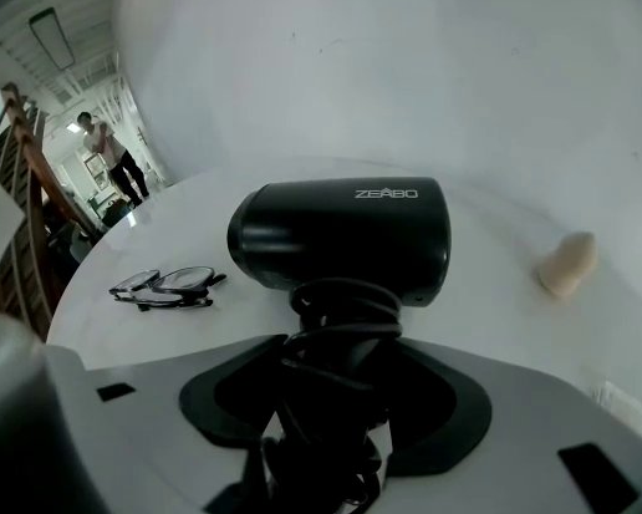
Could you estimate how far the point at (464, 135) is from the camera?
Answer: about 259 millimeters
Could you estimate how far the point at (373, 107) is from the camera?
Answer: about 315 millimeters
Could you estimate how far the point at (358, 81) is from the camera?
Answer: about 287 millimeters
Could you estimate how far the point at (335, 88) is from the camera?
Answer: about 320 millimeters
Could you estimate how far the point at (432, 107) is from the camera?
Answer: about 258 millimeters
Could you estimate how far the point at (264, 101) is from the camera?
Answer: about 419 millimeters
